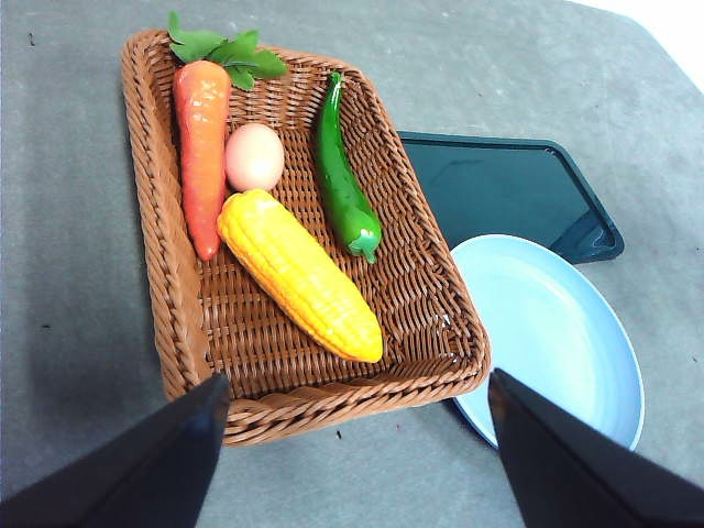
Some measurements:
1. If x increases rightward in the image, is the image x of the orange carrot minus the image x of the green pepper at (344,186) positive or negative?
Negative.
2. Rejecting the object shown lower in the frame, which of the corn or the orange carrot would be chosen?
The orange carrot.
3. If the left and right halves of the photo were swapped, would the orange carrot end up in the right half?
Yes.
4. If objects in the photo were listed from top to bottom, which of the corn or the green pepper at (344,186) would come later?
The corn.
